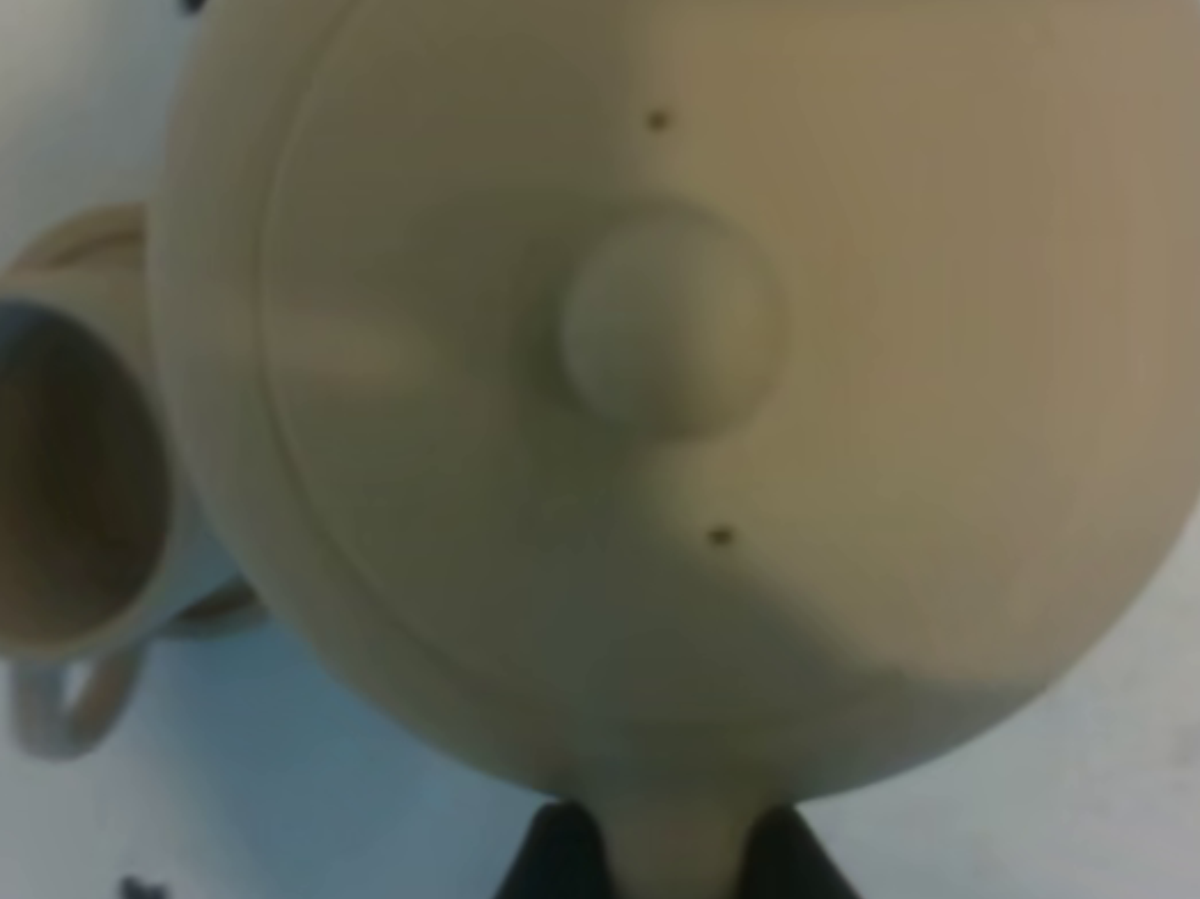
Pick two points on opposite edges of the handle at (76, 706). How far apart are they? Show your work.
Real size: about 2.3 cm
Edges: (12, 718), (129, 698)
Size in the image = sqrt((129 - 12)^2 + (718 - 698)^2) = 119 px
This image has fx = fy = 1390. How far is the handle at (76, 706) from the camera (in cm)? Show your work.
Depth = focal length * real size / size in the image = 1390 * 2.3 / 119 = 26.9 cm
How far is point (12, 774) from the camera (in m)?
0.269
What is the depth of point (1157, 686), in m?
0.229
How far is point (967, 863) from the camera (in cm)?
24.3
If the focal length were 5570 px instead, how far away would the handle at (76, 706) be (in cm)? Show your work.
Depth = focal length * real size / size in the image = 5570 * 2.3 / 119 = 107.7 cm
